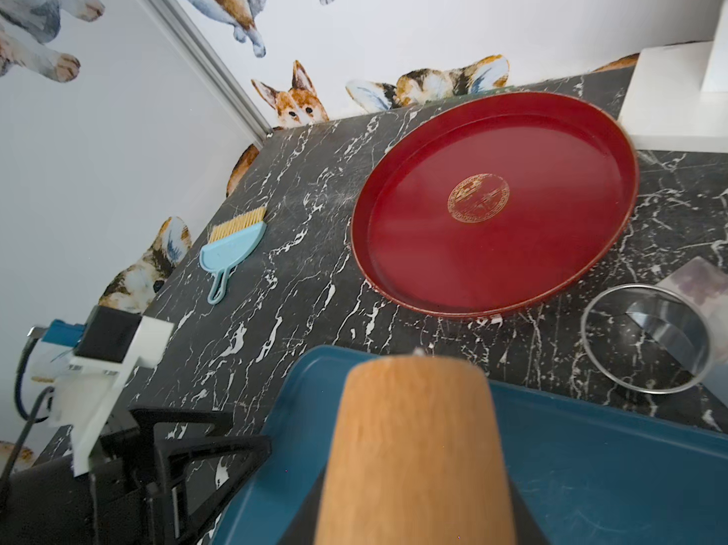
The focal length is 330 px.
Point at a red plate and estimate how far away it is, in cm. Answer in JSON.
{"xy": [496, 204], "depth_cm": 37.1}
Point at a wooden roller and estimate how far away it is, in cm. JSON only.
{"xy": [416, 477], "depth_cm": 6.3}
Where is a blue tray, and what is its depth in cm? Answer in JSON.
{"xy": [619, 477], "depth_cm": 20.5}
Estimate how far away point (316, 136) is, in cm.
63.7
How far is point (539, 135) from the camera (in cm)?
40.5
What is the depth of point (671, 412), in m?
0.22
